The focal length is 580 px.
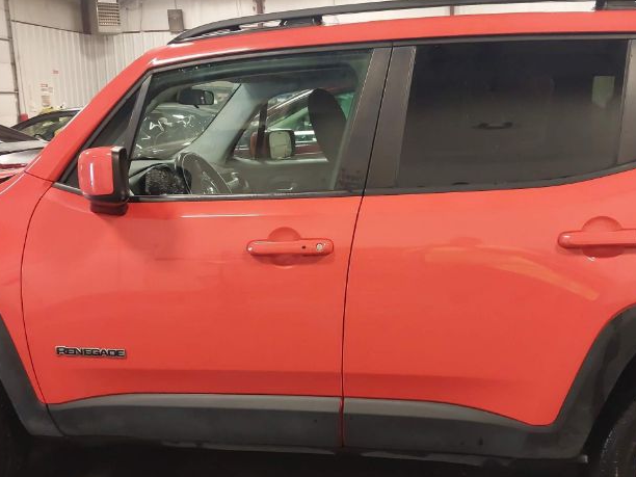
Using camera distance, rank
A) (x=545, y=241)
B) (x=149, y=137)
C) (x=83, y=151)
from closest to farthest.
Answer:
(x=545, y=241), (x=83, y=151), (x=149, y=137)

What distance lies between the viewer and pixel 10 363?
2.01 meters

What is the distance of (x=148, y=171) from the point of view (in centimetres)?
217

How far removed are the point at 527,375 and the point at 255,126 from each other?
4.96 ft

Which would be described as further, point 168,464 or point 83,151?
point 168,464

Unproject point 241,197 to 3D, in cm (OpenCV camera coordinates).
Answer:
(-25, -13, 189)

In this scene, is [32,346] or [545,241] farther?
[32,346]

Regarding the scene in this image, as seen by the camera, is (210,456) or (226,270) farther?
(210,456)

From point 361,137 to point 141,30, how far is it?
563 inches

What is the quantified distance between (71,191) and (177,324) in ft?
1.92

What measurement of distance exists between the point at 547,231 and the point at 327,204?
2.14ft

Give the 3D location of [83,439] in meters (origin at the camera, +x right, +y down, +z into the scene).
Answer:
(-0.82, 0.71, 2.08)

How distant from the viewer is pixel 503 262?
1.65 meters

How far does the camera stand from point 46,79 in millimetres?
13176

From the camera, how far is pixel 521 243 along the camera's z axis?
1.64 metres

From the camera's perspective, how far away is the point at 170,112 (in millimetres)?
2723

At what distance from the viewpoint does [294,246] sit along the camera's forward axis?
1.76m

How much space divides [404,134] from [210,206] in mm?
662

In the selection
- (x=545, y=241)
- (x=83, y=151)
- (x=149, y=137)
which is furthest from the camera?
(x=149, y=137)

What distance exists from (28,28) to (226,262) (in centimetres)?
1327

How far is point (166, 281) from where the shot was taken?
6.08 ft

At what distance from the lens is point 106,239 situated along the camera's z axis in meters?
1.90

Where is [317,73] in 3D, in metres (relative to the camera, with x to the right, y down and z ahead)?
(0.00, -0.57, 1.99)
